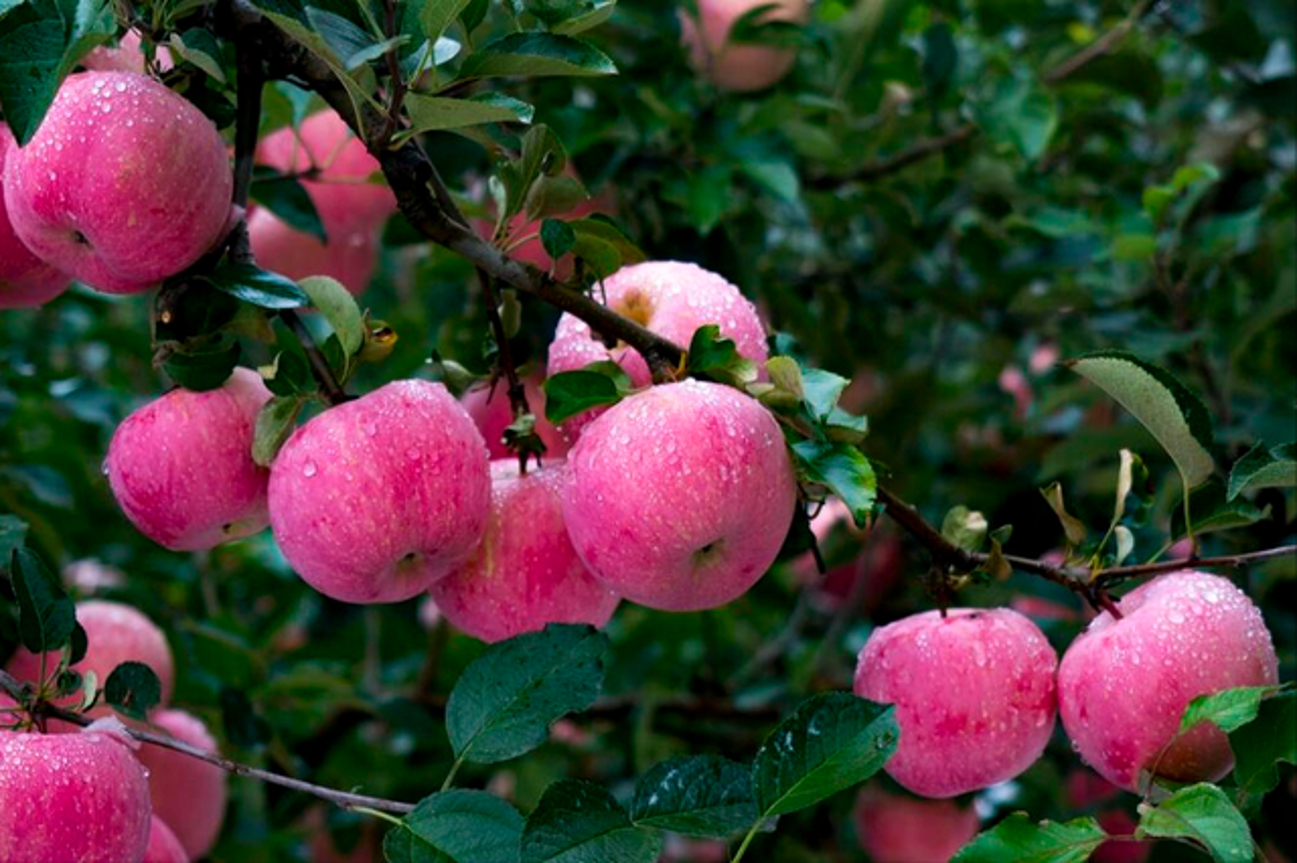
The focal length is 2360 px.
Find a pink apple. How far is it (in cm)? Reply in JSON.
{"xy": [679, 495], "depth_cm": 79.0}
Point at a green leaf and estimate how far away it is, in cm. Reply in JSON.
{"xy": [523, 691], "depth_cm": 82.5}
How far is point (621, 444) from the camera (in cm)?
80.0
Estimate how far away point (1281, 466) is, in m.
0.82
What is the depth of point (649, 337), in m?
0.83
